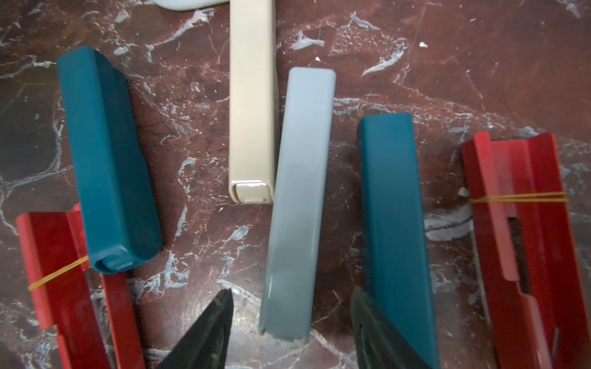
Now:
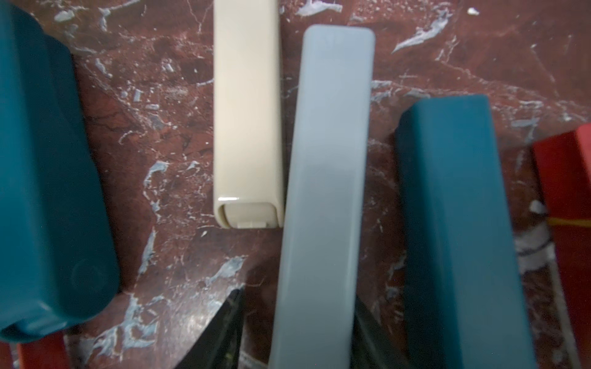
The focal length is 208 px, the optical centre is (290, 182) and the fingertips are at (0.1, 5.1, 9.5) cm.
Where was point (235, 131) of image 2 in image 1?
[243, 136]
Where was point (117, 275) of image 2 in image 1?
[161, 237]
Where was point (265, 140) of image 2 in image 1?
[263, 142]
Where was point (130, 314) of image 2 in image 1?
[169, 265]
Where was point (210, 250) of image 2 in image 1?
[225, 221]
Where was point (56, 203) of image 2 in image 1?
[125, 184]
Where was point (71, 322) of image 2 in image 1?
[136, 262]
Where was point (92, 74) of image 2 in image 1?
[141, 94]
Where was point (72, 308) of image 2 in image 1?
[137, 252]
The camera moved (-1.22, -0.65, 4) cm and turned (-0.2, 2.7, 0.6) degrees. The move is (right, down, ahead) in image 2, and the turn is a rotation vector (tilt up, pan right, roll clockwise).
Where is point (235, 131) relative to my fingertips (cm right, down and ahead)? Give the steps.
In image 1: (243, 136)
Lens distortion: small
With the camera's turn undone = (243, 136) rotated by (0.2, -2.7, -0.6) degrees = (232, 135)
Disparity in y = 135 − 131 = 4 px, too small to triangulate
Depth ≈ 8.0 cm
Right of the camera ≈ -2.1 cm
Down from the camera ≈ -1.8 cm
From the fingertips = (right, down, depth) − fingertips = (-2.1, -1.8, 8.0) − (0.1, 5.1, 9.5) = (-2.2, -6.9, -1.5) cm
Between the fingers? no
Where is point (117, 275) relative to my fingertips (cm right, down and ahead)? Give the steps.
In image 1: (161, 237)
Lens distortion: small
With the camera's turn undone = (161, 237) rotated by (0.2, -2.7, -0.6) degrees = (148, 239)
Disparity in y = 239 − 275 = -36 px
Pixels from centre = 239 − 182 = 57 px
Depth = (focal length × move down − pixels from centre × move ahead) / disparity = (208 × (-0.65) − 57 × 4) / (-36) = (-135.2 − 228) / (-36) = -363.2 / (-36) = 10.1 cm
Right of the camera ≈ -8.4 cm
Down from the camera ≈ 4.3 cm
From the fingertips = (right, down, depth) − fingertips = (-8.4, 4.3, 10.1) − (0.1, 5.1, 9.5) = (-8.5, -0.8, 0.6) cm
Between the fingers? no
